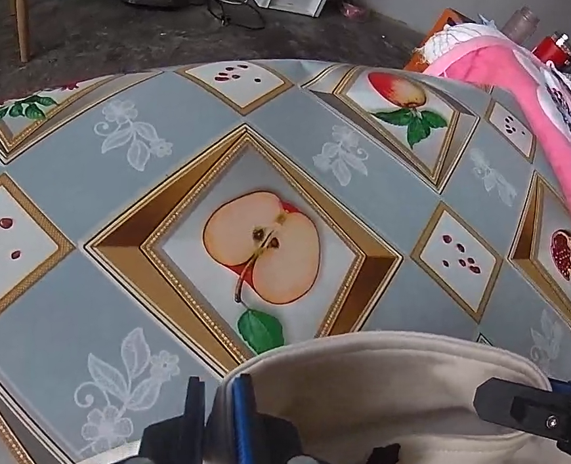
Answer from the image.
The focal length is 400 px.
The range from the camera to pixel (384, 58) is 147.1 centimeters.
Of pixel (375, 113) and pixel (518, 413), the one farther from the camera is pixel (375, 113).
From the viewpoint of this photo, pixel (18, 415) is 12.7 centimeters away.
The range from the camera to pixel (33, 306) is 15.3 centimeters.
Pixel (546, 235) has a depth from the camera of 30.3 centimeters.
The estimated depth of pixel (254, 342) from the camera is 18.5 centimeters.
